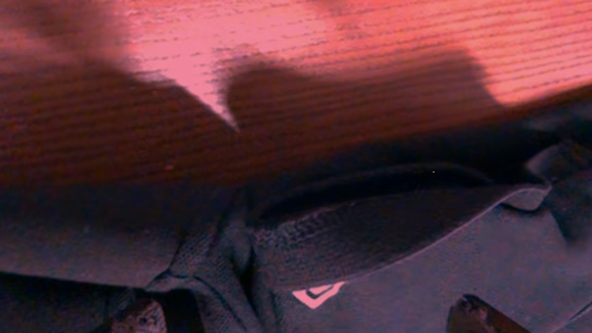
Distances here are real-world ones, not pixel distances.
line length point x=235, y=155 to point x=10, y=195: 6.7 cm
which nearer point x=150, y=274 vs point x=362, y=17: point x=150, y=274
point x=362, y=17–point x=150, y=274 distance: 10.3 cm
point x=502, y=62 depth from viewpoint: 16.9 cm
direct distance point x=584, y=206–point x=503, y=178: 3.1 cm
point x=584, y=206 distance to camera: 17.1 cm
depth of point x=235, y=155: 15.7 cm
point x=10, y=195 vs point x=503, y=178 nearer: point x=10, y=195
